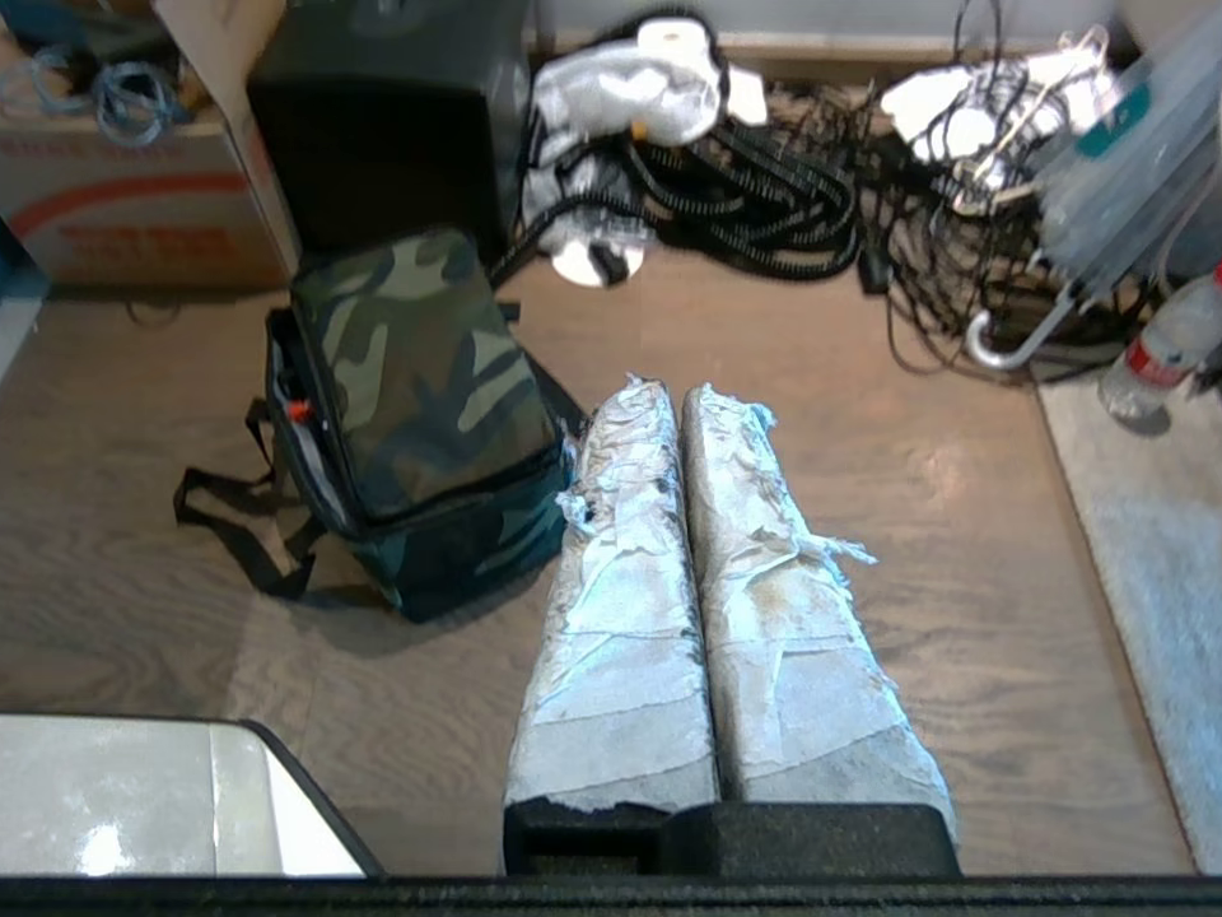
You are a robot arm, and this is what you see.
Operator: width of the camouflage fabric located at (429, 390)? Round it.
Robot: 17 cm
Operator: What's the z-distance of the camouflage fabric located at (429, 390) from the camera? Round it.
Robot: 72 cm
